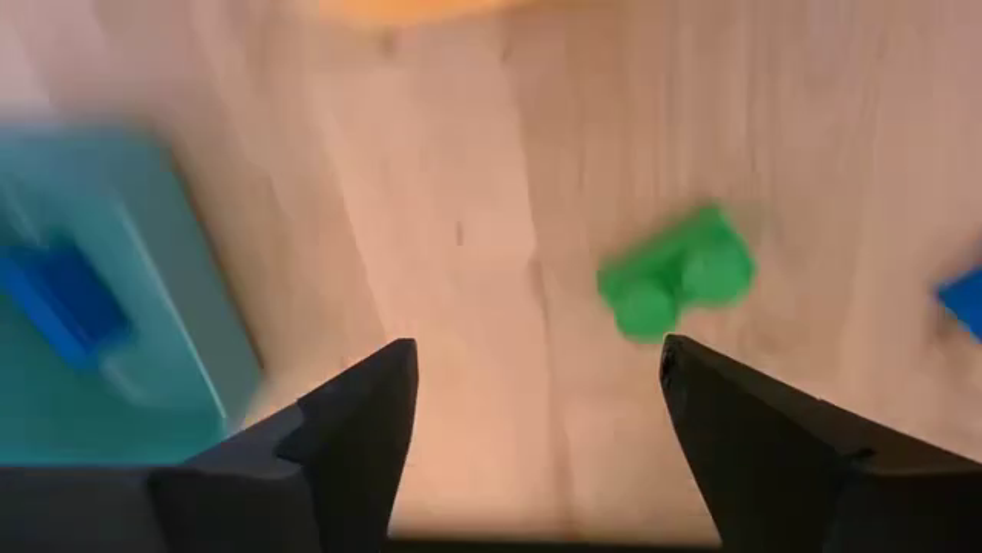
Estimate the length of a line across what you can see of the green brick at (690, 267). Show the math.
Actual size ≈ 6.5 cm
Opposite edges: (611, 309), (744, 240)
Size in pixels = √((744 - 611)² + (309 - 240)²) = 150 px
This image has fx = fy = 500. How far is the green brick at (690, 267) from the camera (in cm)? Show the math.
Distance from the camera = focal length × actual size / size in pixels = 500 × 6.5 / 150 = 21.7 cm
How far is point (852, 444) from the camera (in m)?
0.061
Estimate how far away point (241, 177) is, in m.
0.257
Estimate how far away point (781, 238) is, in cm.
22.7
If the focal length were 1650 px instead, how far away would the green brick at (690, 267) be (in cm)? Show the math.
Distance from the camera = focal length × actual size / size in pixels = 1650 × 6.5 / 150 = 71.5 cm
